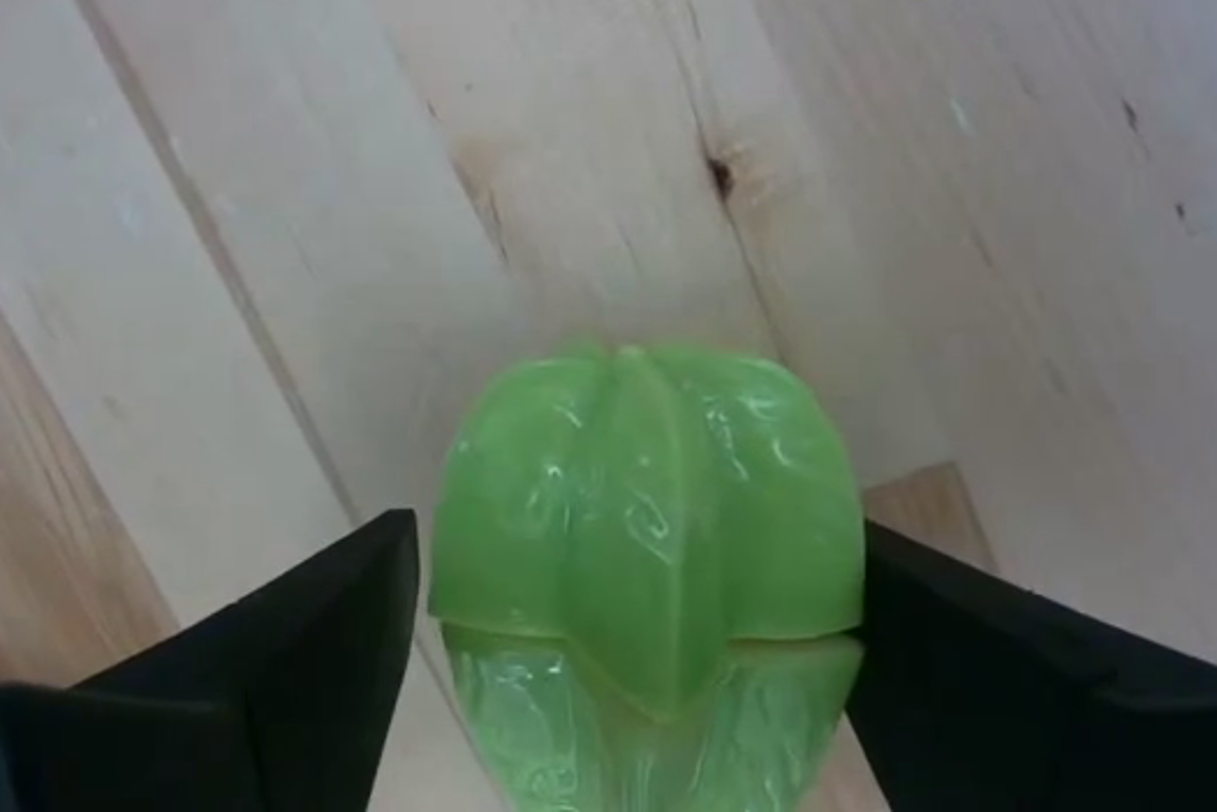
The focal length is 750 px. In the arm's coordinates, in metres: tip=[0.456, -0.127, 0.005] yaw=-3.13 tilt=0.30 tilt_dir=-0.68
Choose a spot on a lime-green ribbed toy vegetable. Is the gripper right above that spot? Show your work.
Lime-green ribbed toy vegetable: pixel (651, 537)
Spot straight below the gripper: (601, 539)
Error right in the image ≈ 0.009 m
Error up in the image ≈ 0.010 m
Image right, in the arm's axes = (cos(yaw), sin(yaw)) = (cos(-3.13), sin(-3.13)) = (-1.000, -0.012)
Image up, in the arm's axes = (-sin(yaw), cos(yaw)) = (0.012, -1.000)
Move = error right × image right + error up × image up = 0.009 × (-1.000, -0.012) + 0.010 × (0.012, -1.000) = (-0.009, -0.010) m
New position = tip + move = (0.456, -0.127) + (-0.009, -0.010) = (0.447, -0.137) m
Distance to move = √((-0.009)² + (-0.010)²) = 0.013 m
Lined up (within 0.02 m)? 0.013 < 0.02, so yes
